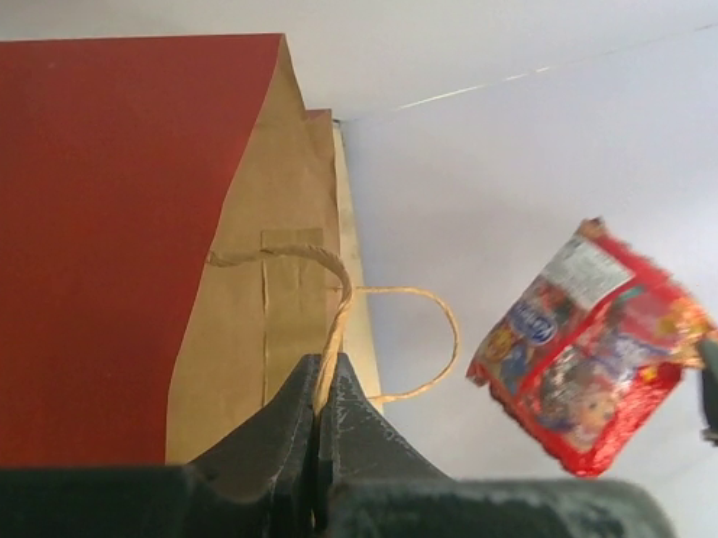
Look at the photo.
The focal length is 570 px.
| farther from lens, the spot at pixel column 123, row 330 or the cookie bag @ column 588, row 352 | The cookie bag @ column 588, row 352. |
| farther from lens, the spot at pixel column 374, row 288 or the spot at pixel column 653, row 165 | The spot at pixel column 374, row 288. |
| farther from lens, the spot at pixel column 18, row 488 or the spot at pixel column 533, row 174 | The spot at pixel column 533, row 174. |
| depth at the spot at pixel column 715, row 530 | 784 millimeters. |
